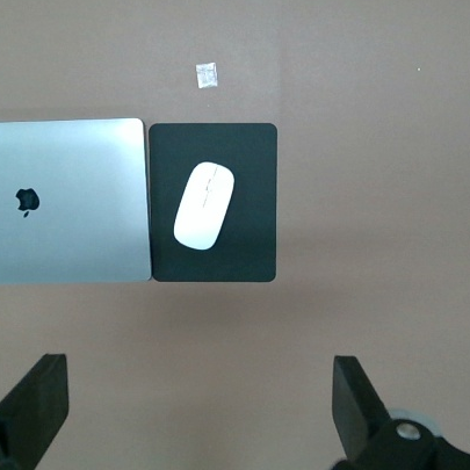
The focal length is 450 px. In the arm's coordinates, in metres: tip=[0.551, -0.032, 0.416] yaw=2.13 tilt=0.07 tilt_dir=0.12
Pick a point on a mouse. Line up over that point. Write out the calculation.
Mouse: at (207, 196)
Spot straight below the gripper: (230, 198)
Error right in the picture ≈ -0.030 m
Error up in the picture ≈ 0.003 m
Picture right, in the arm's axes = (cos(yaw), sin(yaw)) = (cos(2.13), sin(2.13)) = (-0.531, 0.848)
Picture up, in the arm's axes = (-sin(yaw), cos(yaw)) = (-0.848, -0.531)
Move = error right × picture right + error up × picture up = -0.030 × (-0.531, 0.848) + 0.003 × (-0.848, -0.531) = (0.013, -0.027) m
New position = tip + move = (0.551, -0.032) + (0.013, -0.027) = (0.564, -0.059) m
Distance to move = √(0.013² + (-0.027)²) = 0.030 m
Lined up before moving (within 0.02 m)? 0.030 ≥ 0.02, so no
